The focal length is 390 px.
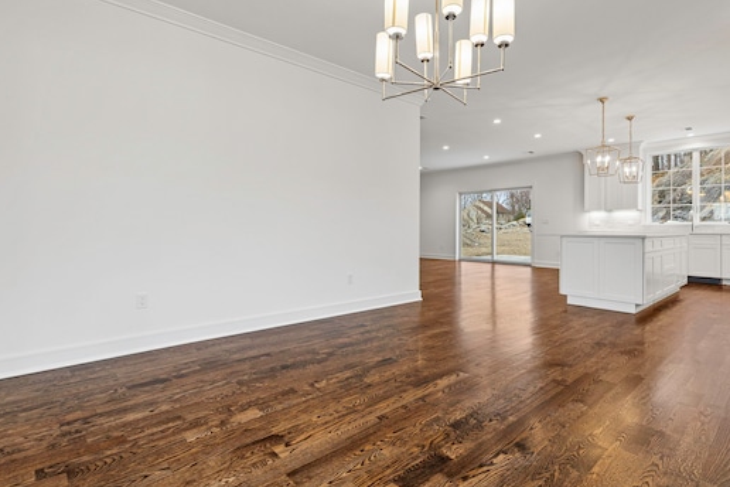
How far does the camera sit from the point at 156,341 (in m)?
3.38

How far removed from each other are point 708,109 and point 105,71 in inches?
296

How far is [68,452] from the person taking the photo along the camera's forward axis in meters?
1.92

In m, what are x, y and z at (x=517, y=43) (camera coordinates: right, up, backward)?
(1.50, 1.96, -3.69)

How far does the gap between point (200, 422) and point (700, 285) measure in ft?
27.2

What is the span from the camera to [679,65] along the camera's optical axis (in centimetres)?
405

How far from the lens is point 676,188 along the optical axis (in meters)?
7.54

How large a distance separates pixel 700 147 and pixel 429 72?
20.8 feet

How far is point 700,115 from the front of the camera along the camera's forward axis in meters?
5.77

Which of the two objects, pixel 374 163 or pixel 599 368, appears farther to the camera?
pixel 374 163

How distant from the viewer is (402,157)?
5166 millimetres

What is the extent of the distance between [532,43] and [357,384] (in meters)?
3.49

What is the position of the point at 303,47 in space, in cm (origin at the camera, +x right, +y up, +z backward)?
(-61, 198, -395)

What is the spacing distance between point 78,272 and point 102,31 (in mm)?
1823

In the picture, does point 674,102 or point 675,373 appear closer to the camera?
point 675,373

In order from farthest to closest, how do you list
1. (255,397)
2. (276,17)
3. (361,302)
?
1. (361,302)
2. (276,17)
3. (255,397)

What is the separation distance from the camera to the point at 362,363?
2.98m

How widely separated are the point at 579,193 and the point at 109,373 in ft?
30.8

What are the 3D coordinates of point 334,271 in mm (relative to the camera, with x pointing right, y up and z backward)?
(-327, -305, -4511)

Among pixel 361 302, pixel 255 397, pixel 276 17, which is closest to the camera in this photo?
pixel 255 397

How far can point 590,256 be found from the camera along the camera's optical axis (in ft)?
15.7

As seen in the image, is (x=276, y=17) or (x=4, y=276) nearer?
(x=4, y=276)

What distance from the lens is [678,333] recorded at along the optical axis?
3593 millimetres
